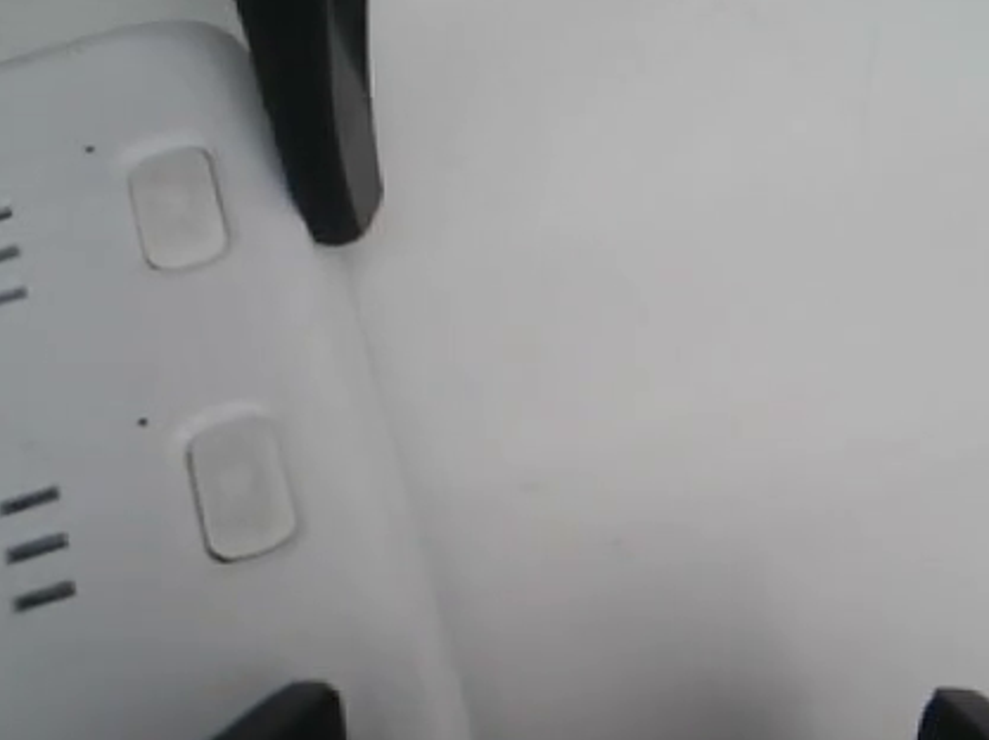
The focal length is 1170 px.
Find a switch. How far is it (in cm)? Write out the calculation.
Pixel: (245, 504)
Opposite edges: (195, 500), (285, 478)
Span in pixels = √((285 − 195)² + (500 − 478)²) = 93 px
Actual span ≈ 1.1 cm
Distance from the camera = focal length × actual span / span in pixels = 1170 × 1.1 / 93 = 13.8 cm
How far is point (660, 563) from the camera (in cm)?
16.7
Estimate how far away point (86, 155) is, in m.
0.16
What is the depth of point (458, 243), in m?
0.18
